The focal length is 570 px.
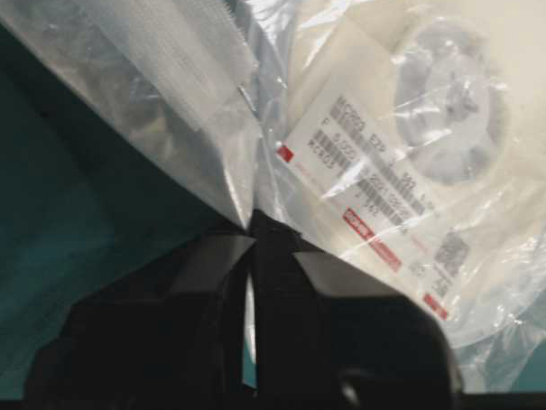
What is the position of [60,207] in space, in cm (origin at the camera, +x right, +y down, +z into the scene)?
(-5.1, 0.1, 13.7)

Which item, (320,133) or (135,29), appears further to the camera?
(320,133)

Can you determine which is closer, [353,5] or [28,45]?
[28,45]

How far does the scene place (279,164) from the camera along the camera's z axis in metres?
0.181

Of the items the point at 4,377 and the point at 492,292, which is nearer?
the point at 4,377

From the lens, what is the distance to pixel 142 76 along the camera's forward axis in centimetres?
15.5

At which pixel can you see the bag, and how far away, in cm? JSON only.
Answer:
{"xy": [157, 97], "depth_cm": 15.7}

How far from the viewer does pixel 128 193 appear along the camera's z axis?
14.6cm

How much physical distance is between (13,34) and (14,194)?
0.045m

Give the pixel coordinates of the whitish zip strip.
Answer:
[197,41]

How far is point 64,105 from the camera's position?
0.153m

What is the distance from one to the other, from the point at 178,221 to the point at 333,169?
0.055 m

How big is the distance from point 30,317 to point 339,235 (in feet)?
0.328

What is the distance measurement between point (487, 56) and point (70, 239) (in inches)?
6.61

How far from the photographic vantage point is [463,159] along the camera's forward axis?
0.223 metres

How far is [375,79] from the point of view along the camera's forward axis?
195 mm

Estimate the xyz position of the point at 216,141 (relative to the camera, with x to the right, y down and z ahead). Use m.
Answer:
(-0.016, -0.018, 0.162)

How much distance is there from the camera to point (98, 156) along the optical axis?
14.6cm

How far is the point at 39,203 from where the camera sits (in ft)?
0.439

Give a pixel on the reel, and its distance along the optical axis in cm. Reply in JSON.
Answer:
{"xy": [391, 60], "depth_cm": 19.7}
